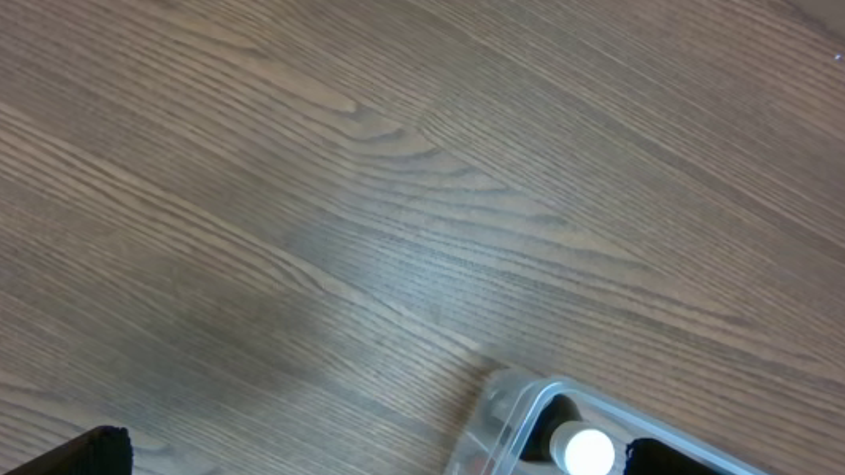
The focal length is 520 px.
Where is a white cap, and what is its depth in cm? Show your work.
Position in the image: (583, 450)
Endpoints: (555, 433), (609, 469)
Size in pixels = √((609 - 555)² + (469 - 433)²) = 65 px
Actual size ≈ 3.5 cm
Depth = focal length · actual size / size in pixels = 520 · 3.5 / 65 = 28.0 cm
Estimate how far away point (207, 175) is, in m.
0.368
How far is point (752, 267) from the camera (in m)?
0.427
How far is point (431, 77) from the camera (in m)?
0.389
